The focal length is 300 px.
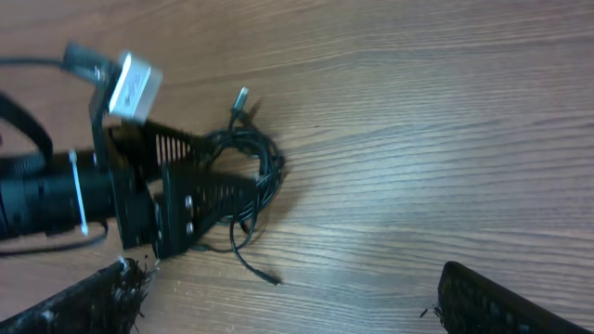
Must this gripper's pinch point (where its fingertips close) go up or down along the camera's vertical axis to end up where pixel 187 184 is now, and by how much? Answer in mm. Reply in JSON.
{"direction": "up", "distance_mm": 22}

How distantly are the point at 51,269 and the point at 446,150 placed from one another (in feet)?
2.01

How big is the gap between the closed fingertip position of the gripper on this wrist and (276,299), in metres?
0.31

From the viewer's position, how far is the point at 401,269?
0.34 m

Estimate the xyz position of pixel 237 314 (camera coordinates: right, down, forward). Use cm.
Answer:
(-7.3, 19.1, 38.3)

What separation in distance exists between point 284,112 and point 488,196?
26.1 cm

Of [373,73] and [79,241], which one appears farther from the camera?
[79,241]

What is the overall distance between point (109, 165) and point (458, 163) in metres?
0.34

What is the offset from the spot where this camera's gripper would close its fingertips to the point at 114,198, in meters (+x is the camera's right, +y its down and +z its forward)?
(-0.124, -0.012, 0.112)

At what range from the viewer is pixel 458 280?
85mm

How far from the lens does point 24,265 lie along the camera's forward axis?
500 millimetres

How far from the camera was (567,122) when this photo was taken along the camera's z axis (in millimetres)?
312

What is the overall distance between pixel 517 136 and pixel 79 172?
1.344 feet

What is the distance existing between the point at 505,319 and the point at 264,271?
1.118ft

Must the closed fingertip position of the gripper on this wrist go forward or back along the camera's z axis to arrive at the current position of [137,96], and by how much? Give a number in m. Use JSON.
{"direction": "forward", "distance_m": 0.104}

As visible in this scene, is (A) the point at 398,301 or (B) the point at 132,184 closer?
(B) the point at 132,184

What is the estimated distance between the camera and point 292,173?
15.39 inches

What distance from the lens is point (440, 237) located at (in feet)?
1.08

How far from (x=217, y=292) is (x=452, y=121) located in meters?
0.36

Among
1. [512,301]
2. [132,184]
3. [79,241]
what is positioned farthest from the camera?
[79,241]

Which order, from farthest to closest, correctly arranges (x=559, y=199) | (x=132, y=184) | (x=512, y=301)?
(x=559, y=199) > (x=132, y=184) > (x=512, y=301)

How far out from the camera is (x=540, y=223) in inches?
12.02

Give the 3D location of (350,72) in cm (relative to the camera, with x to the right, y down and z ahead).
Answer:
(7.3, -12.0, 39.0)

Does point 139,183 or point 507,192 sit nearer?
point 139,183

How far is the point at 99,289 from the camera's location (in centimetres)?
7.3

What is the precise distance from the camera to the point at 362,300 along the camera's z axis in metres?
0.34

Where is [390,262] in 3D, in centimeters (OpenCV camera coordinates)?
(10.9, 11.0, 34.1)
